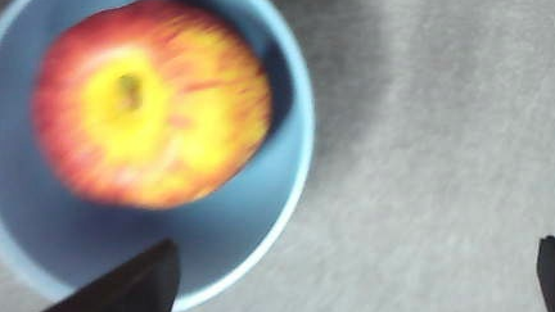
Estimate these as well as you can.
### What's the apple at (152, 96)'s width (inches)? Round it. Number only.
3

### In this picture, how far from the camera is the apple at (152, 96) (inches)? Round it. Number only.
7

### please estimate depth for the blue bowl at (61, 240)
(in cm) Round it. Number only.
21

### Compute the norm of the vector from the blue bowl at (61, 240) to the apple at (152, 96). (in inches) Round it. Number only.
3

